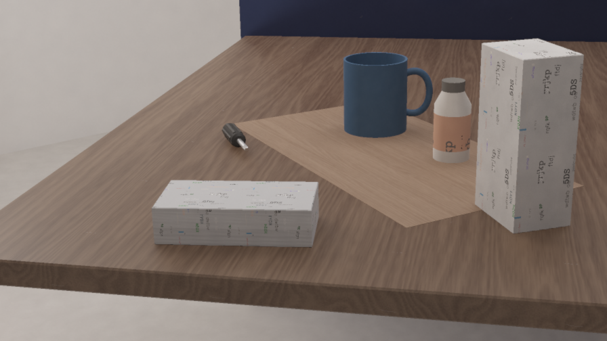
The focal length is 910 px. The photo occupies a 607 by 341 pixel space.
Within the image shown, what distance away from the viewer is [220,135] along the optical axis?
1319 millimetres

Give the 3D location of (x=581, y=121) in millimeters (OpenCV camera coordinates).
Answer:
(411, -73, 1347)

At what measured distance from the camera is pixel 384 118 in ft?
4.204

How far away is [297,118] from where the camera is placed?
1.393 metres

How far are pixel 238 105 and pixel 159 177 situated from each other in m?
0.355

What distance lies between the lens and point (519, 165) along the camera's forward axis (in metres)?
0.931

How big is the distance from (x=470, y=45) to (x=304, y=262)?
3.627ft

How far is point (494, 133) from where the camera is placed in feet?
3.183

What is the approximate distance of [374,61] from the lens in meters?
1.344

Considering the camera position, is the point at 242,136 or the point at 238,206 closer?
the point at 238,206

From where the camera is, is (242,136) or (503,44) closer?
(503,44)

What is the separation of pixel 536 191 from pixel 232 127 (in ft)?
1.593

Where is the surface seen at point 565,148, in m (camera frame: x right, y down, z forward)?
(0.270, -0.023, 0.940)

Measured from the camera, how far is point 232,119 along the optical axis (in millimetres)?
1399

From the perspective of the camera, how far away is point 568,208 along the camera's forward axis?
37.98 inches

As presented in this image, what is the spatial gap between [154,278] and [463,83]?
490mm
